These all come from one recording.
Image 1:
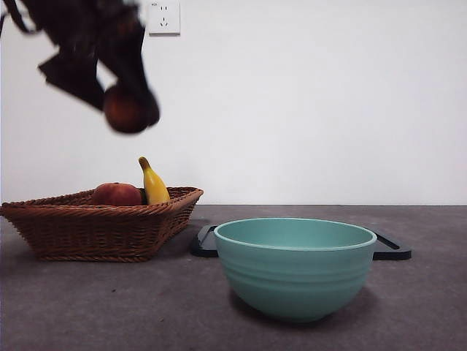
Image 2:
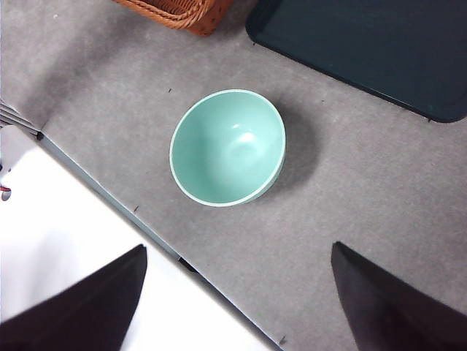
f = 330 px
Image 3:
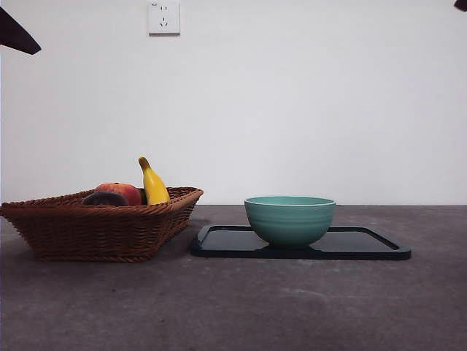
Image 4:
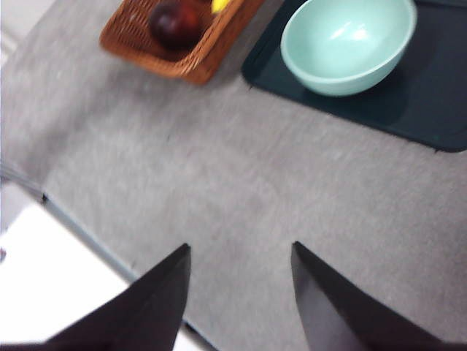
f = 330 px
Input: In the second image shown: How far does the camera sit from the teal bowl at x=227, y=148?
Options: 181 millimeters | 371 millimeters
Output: 371 millimeters
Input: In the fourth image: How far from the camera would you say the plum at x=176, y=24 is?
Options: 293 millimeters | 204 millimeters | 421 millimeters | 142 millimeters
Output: 421 millimeters
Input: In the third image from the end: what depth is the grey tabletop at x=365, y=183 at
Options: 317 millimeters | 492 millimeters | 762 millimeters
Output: 317 millimeters
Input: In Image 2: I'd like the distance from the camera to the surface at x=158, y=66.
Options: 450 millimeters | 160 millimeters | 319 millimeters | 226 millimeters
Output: 450 millimeters
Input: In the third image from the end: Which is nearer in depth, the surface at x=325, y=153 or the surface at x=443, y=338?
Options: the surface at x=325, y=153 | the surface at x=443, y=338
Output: the surface at x=443, y=338
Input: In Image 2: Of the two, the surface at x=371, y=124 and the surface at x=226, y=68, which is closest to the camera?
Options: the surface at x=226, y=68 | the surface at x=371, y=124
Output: the surface at x=371, y=124
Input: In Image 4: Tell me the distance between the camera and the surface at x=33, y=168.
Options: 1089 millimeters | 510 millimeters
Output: 510 millimeters
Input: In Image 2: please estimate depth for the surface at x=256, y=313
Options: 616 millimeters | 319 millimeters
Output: 319 millimeters
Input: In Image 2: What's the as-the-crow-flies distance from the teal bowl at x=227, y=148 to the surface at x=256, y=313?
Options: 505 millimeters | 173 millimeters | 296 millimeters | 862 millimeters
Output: 173 millimeters
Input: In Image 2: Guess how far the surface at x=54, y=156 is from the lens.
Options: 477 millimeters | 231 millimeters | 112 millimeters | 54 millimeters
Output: 477 millimeters
